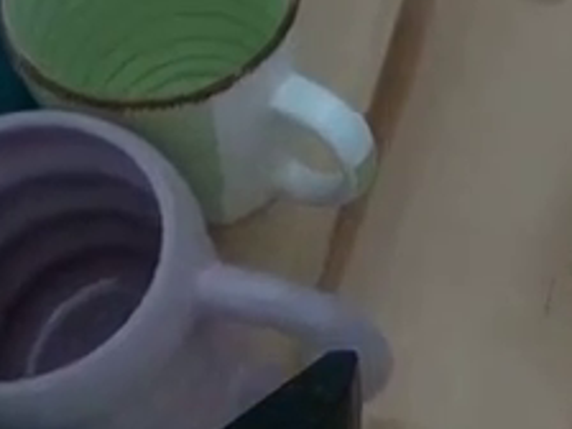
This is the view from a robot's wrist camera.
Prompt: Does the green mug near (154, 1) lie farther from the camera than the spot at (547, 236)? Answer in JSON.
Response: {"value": false}

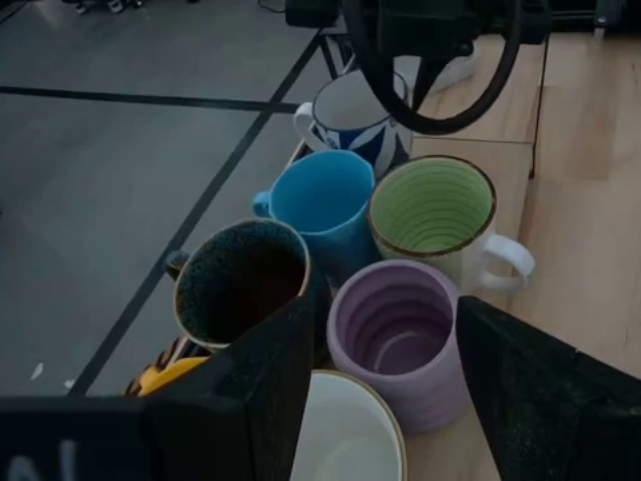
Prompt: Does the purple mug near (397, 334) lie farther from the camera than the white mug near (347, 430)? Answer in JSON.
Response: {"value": true}

